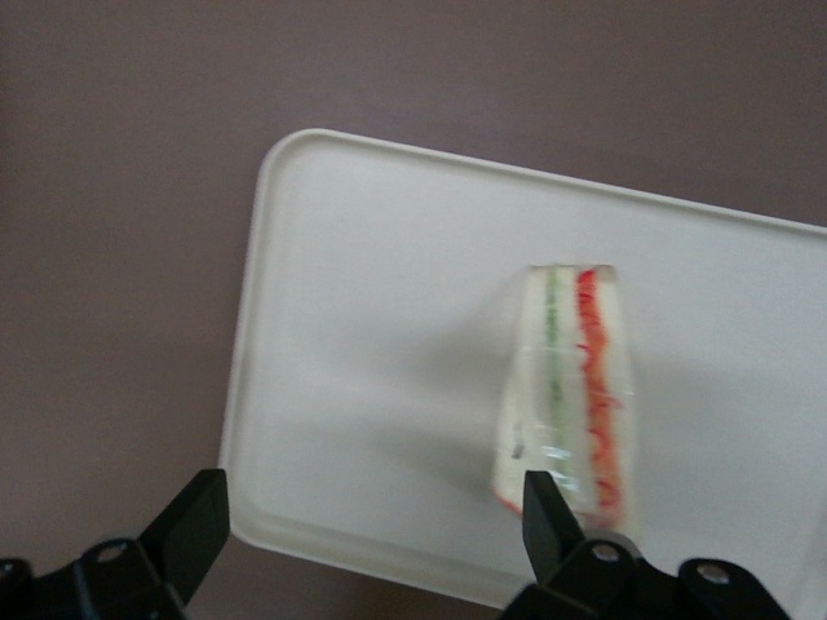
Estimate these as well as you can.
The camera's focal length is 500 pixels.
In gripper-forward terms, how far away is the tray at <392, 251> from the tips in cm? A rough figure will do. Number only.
15

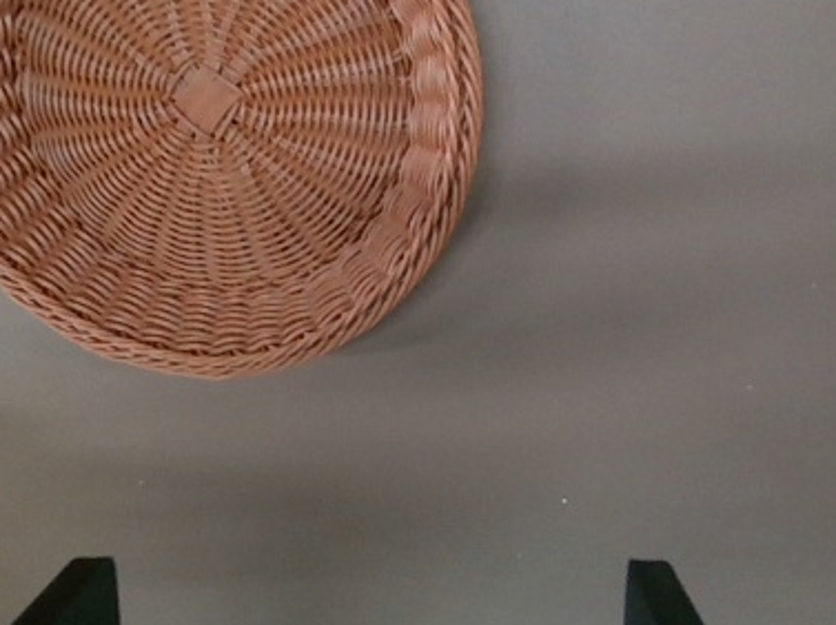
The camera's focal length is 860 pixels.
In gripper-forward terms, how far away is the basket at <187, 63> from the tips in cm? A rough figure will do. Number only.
32

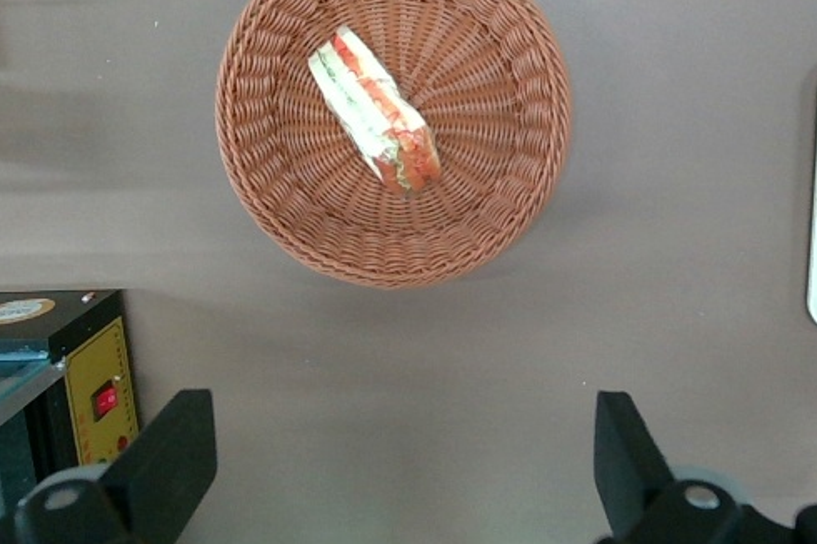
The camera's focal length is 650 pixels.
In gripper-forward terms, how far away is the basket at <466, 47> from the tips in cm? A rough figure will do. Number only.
43

